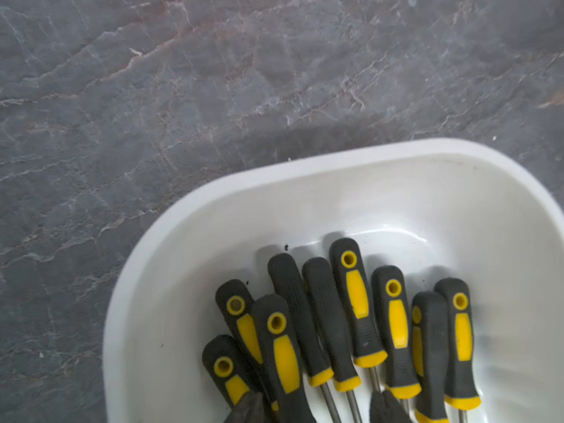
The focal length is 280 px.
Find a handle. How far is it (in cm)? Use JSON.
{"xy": [269, 309], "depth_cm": 12.1}
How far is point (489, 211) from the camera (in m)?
0.12
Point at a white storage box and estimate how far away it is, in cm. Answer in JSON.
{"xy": [442, 208], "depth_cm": 14.1}
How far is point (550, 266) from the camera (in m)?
0.11
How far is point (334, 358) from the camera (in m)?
0.13
